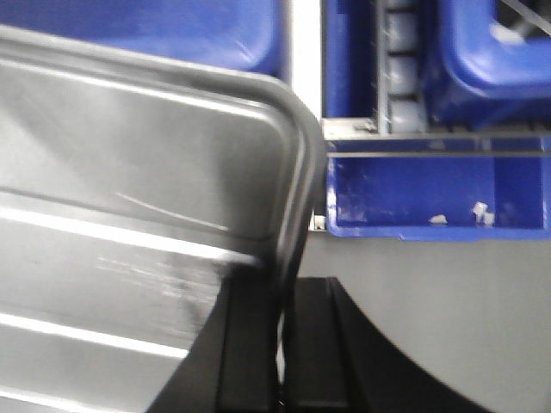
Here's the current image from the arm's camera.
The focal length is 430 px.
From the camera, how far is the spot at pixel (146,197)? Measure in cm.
Maybe 13.9 centimeters.

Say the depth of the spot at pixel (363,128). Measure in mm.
Looks like 341 millimeters.

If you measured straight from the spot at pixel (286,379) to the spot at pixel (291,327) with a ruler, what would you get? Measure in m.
About 0.014 meters apart.

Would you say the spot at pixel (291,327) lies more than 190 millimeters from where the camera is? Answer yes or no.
No

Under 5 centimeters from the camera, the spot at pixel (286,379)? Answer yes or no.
No

